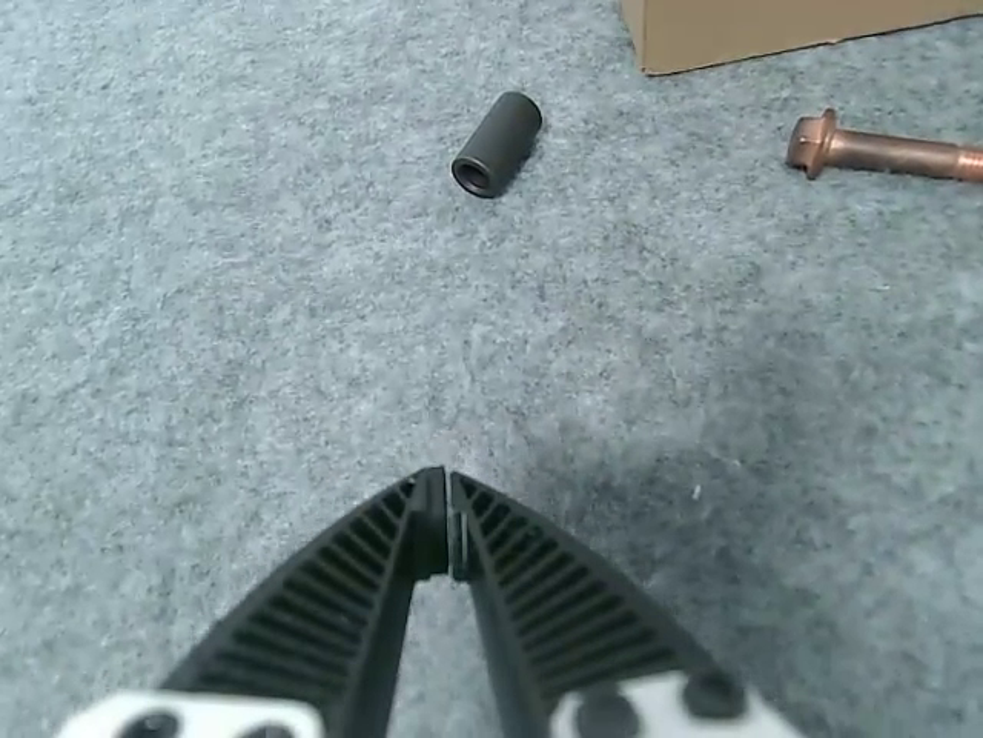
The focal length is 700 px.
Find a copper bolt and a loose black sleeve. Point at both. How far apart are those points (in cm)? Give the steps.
Copper bolt: pixel (883, 151), depth ~ 17.1 cm
Loose black sleeve: pixel (495, 146), depth ~ 18.3 cm
Offset across the image ~ 9.5 cm
Depth offset = 18.3 - 17.1 = 1.2 cm
Distance = sqrt(offset across the image**2 + depth offset**2) = sqrt(9.5**2 + 1.2**2) = 9.6 cm
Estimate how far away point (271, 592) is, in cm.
9.5
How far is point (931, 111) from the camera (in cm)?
17.9
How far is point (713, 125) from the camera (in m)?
0.18
